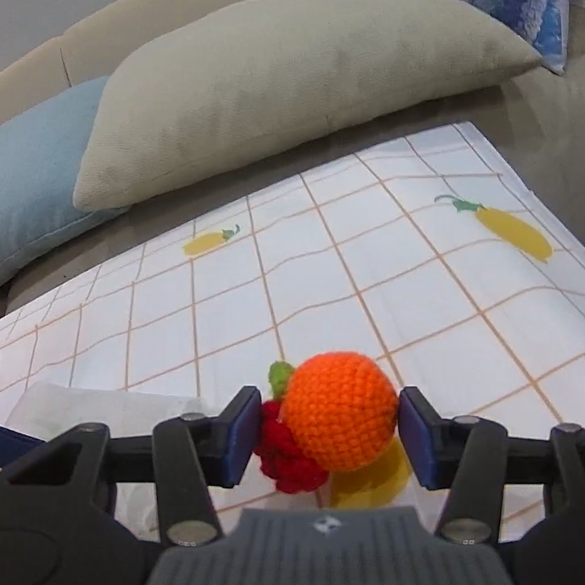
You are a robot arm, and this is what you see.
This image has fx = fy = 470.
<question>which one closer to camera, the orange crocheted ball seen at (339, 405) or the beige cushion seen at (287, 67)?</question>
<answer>orange crocheted ball</answer>
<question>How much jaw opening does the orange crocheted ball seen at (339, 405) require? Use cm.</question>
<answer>3.2</answer>
